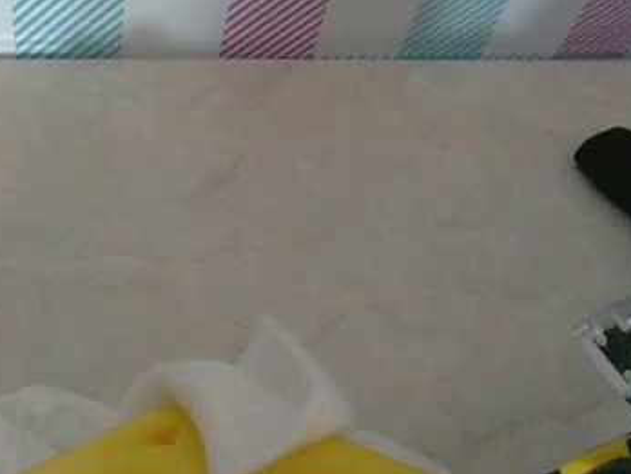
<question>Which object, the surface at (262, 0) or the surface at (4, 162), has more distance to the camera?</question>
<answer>the surface at (262, 0)</answer>
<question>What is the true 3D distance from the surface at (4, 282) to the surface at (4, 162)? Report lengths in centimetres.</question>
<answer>~10.0 cm</answer>
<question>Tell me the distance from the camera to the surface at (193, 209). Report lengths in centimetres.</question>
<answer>~50.4 cm</answer>
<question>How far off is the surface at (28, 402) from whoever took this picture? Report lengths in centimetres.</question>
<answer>~39.6 cm</answer>
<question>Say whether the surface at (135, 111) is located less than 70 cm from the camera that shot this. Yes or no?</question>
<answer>yes</answer>
